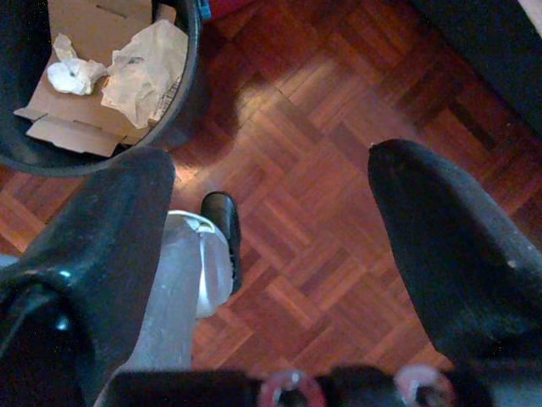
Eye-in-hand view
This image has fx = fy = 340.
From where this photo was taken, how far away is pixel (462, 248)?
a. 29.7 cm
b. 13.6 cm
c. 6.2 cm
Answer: c
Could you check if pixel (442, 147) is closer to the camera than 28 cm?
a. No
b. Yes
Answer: a
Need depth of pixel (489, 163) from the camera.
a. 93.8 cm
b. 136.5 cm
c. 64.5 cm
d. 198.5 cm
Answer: c
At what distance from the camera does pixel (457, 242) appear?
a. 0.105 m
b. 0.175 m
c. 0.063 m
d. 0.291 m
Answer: c
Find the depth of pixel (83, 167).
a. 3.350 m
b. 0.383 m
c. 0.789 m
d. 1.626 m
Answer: b
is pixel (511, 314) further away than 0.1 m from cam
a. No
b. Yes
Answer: a
